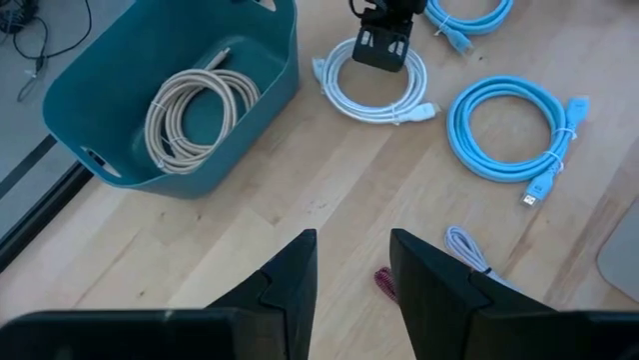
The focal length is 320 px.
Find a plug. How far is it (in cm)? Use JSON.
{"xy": [540, 186], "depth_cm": 35.8}
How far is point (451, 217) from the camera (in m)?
0.373
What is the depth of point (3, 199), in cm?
143.5
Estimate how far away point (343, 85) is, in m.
0.444
